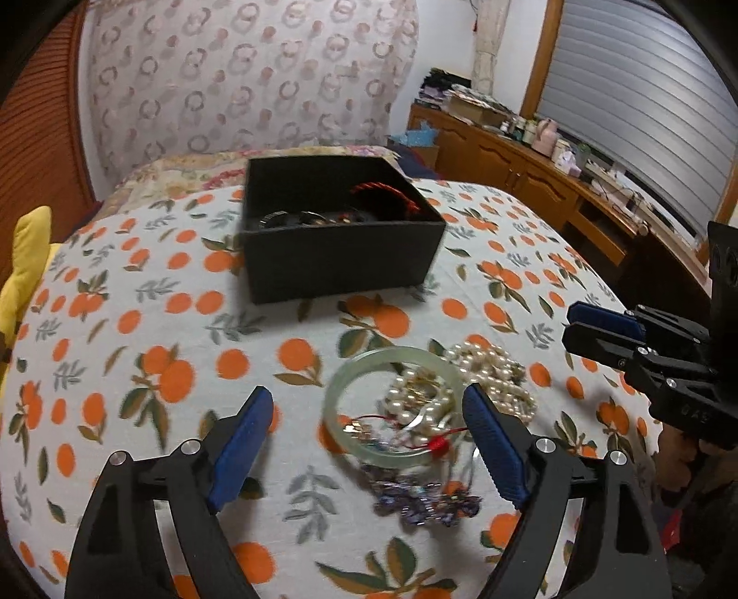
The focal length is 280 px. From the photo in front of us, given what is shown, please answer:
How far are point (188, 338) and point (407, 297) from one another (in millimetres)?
152

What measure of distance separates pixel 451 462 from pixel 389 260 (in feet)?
0.422

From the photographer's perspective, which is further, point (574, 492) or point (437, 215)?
point (437, 215)

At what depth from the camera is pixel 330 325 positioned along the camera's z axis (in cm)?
17.7

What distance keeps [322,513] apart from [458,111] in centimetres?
208.0

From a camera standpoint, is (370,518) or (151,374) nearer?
(370,518)

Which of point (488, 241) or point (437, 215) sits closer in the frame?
point (437, 215)

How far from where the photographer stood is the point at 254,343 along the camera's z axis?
158mm

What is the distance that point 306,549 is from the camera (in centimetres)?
9.1

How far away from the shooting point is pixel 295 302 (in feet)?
0.604

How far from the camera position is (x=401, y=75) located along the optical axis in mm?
1555

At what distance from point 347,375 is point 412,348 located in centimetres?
4.2

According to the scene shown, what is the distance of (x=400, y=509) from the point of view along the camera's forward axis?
108 millimetres

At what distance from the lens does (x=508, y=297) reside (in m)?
0.228

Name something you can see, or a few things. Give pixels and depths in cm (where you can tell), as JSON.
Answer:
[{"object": "black box", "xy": [341, 230], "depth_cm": 15.3}, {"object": "pale green bangle", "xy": [343, 392]}, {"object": "orange-print cloth", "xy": [138, 323], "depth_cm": 14.7}]

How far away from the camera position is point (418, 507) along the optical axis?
0.103 metres

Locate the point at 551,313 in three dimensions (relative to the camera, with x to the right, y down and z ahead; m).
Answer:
(0.172, -0.001, 0.227)

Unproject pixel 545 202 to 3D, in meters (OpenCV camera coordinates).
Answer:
(0.886, -0.559, 1.141)
